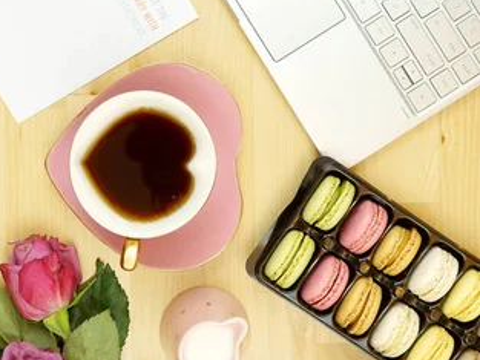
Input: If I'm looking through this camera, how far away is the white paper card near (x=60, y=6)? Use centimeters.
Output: 106.0
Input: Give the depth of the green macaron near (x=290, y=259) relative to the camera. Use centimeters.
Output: 103.4
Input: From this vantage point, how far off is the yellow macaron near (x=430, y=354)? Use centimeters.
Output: 104.2
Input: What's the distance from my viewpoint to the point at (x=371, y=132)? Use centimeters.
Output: 106.4
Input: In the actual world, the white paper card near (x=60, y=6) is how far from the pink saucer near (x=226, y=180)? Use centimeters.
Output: 17.0
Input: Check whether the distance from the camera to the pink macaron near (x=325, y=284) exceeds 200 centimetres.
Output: no
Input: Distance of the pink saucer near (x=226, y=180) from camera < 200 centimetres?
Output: yes
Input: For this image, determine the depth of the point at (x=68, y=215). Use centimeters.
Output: 107.4
